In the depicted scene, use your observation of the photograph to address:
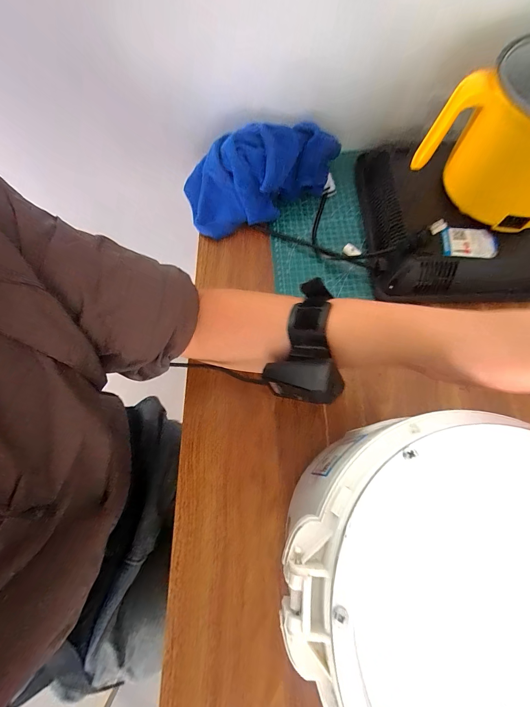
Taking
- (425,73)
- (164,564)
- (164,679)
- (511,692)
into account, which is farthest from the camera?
(425,73)

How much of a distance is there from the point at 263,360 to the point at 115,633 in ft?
1.208

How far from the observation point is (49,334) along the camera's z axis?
8.54 inches

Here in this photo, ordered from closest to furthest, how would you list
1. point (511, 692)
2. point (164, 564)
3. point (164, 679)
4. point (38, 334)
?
point (511, 692) < point (38, 334) < point (164, 679) < point (164, 564)

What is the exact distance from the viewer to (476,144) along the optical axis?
0.341 metres

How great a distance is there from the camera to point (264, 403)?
36.3 cm

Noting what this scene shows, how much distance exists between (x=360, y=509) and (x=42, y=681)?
19.01 inches

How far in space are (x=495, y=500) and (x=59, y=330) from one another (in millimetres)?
309

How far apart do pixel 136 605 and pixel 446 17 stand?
805 mm

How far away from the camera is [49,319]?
213 millimetres

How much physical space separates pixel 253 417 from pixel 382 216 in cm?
35.1

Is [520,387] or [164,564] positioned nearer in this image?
[520,387]

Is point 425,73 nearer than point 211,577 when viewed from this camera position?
No

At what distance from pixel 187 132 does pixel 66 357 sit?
0.603 metres

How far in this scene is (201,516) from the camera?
32.5 centimetres

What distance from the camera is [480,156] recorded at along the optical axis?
0.346m

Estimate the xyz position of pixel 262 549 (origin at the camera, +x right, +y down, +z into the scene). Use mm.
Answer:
(-2, 206, 309)

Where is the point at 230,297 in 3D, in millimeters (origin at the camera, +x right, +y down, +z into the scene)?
(-37, -60, 314)

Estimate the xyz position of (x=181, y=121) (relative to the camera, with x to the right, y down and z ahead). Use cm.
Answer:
(-17.1, -47.3, 59.9)

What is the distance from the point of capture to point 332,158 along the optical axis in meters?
0.457

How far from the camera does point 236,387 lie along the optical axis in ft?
1.207

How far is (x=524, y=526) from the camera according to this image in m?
0.163

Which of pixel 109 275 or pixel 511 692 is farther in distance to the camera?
pixel 109 275
